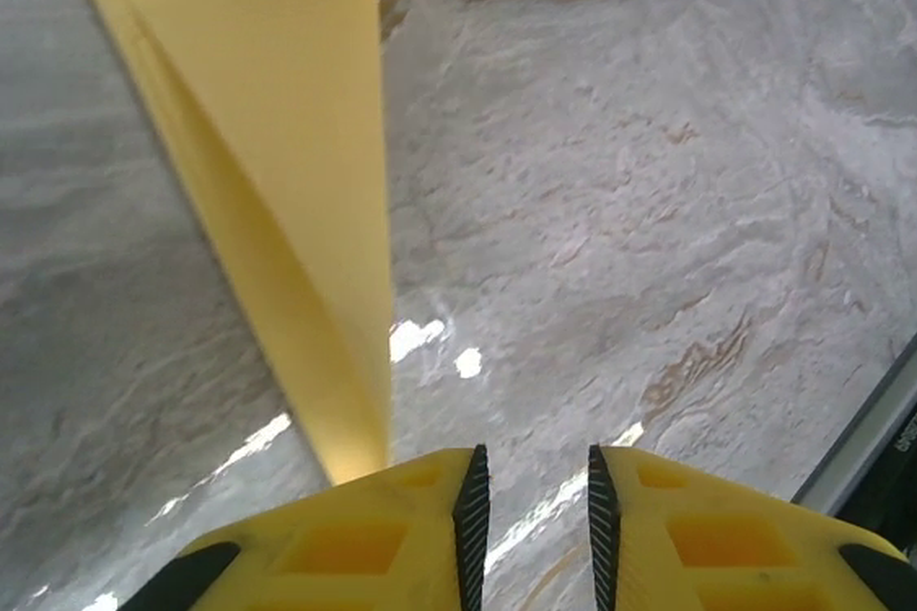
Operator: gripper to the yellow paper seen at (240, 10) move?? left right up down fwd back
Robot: Left by 1.8 inches, then up by 2.4 inches, then forward by 1.4 inches
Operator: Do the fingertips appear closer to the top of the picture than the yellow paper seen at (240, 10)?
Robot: No
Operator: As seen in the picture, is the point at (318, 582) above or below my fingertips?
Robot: Below
